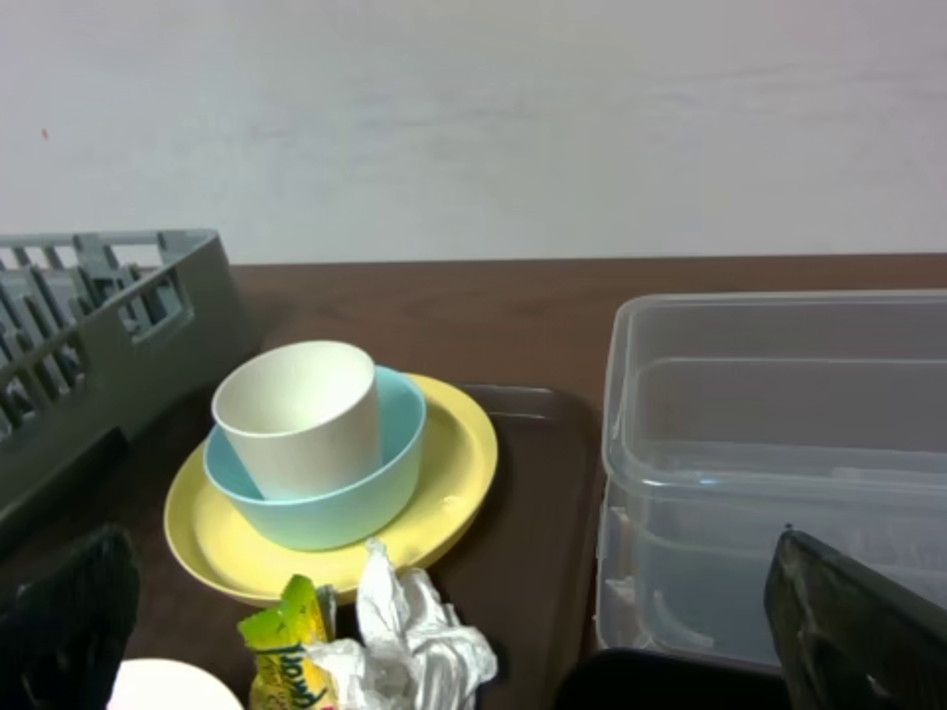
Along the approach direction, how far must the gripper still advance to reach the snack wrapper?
Measured along the approach axis, the fingertips are short of the snack wrapper by 4.7 in.
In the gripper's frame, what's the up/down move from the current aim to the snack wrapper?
The TCP, moving up or down in the tool frame to center on the snack wrapper, needs to go 5.6 in down.
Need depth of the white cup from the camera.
Seen from the camera, the white cup lies at a depth of 12.7 in.
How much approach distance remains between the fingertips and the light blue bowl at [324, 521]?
The light blue bowl lies ahead of the gripper tips, along the gripper axis, by 6.8 in.
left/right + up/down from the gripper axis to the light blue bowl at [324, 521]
In the gripper's own frame, pointing the fingers straight at the light blue bowl at [324, 521] calls for a shift of 2.3 in left and 5.1 in down.
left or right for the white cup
From the hand's current position, the white cup is to the left.
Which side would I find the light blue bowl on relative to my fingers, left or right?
To bring the tool in line with the light blue bowl, nudge it left.
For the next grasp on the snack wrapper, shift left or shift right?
To center on the snack wrapper, the arm must translate left.
